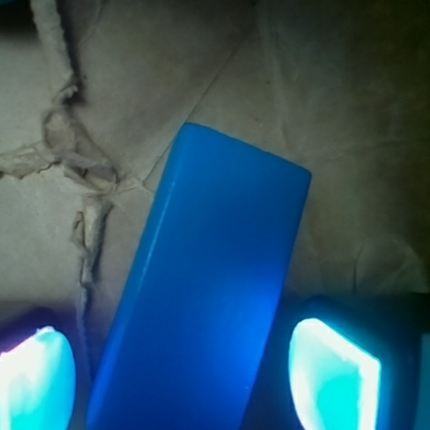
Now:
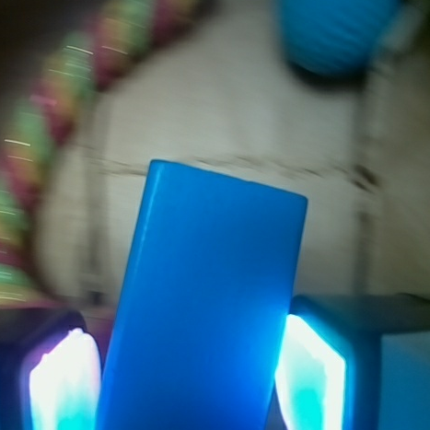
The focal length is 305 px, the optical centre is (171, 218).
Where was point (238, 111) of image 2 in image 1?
out of view
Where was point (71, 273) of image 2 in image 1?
out of view
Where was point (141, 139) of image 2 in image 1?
out of view
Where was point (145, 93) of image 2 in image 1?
out of view
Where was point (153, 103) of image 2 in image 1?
out of view
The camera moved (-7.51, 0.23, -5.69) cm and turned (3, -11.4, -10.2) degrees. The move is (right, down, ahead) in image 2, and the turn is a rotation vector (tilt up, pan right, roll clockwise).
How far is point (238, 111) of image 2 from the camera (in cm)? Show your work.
Match in image 1: out of view, so can't triangulate
Estimated depth ≈ 15.1 cm
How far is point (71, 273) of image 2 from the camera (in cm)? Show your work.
Match in image 1: out of view, so can't triangulate
Estimated depth ≈ 15.2 cm
